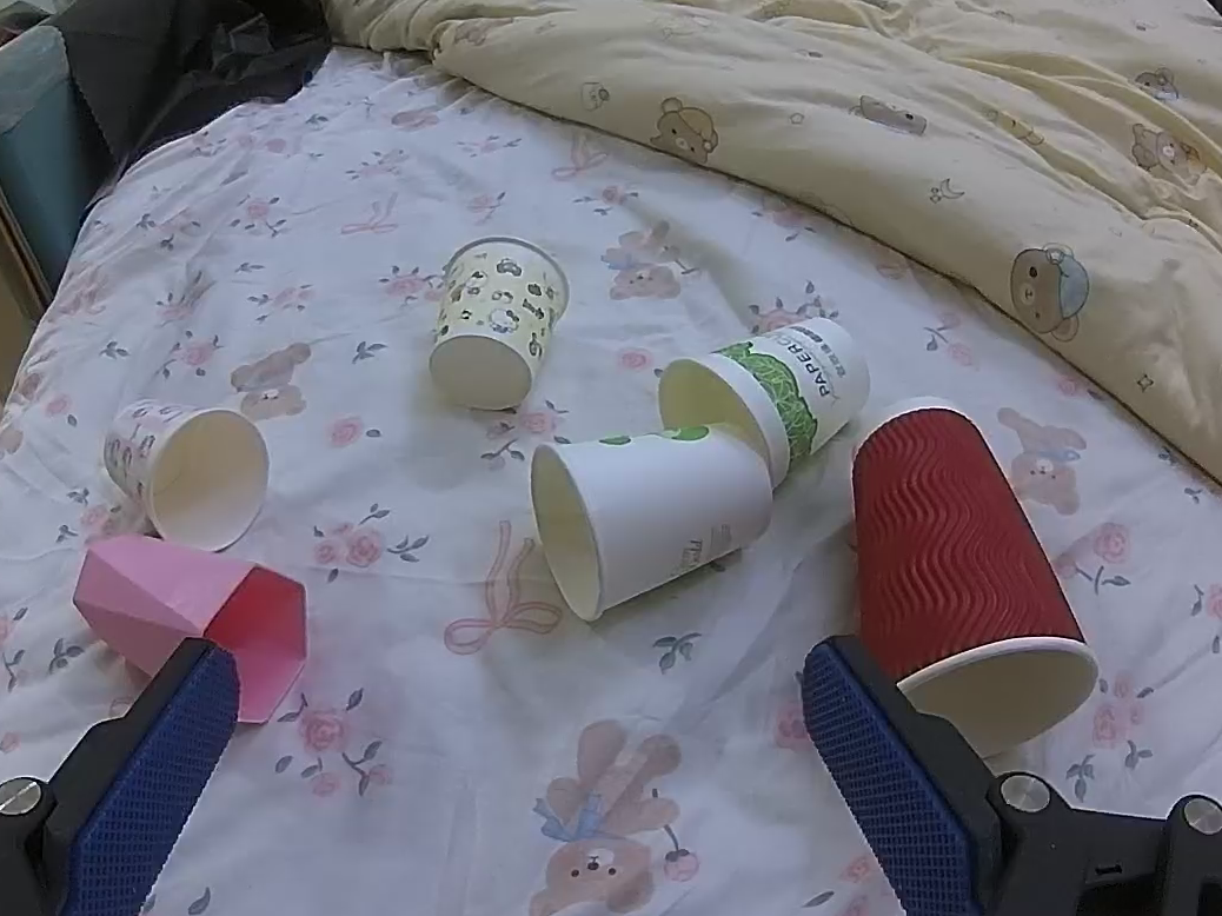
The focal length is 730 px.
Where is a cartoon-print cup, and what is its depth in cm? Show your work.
Location: (505, 287)
Opposite edges: (486, 408), (513, 238)
Apparent size = √((513 − 486)² + (408 − 238)²) = 172 px
Actual size ≈ 9.3 cm
Distance = focal length × actual size / apparent size = 730 × 9.3 / 172 = 39.5 cm
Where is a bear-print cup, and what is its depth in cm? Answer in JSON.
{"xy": [192, 469], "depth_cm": 31.6}
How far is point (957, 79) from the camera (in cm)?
46.3
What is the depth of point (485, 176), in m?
0.562
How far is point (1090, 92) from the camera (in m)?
0.414
